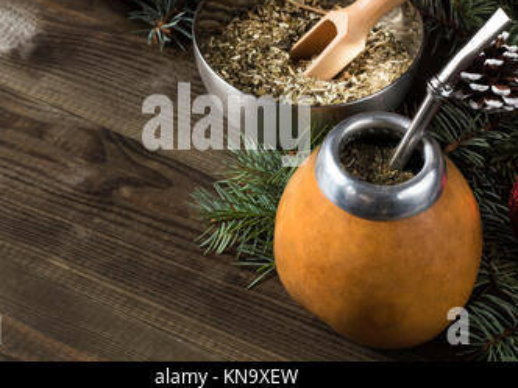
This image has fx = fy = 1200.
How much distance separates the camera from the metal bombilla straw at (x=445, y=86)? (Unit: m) 0.527 m
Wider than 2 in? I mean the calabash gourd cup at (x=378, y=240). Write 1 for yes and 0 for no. 1
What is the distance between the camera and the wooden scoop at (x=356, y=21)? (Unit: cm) 64.8 cm
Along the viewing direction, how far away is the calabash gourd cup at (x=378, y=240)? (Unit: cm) 52.7 cm
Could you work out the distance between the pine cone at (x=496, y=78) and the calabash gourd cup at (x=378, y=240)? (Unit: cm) 11.2 cm
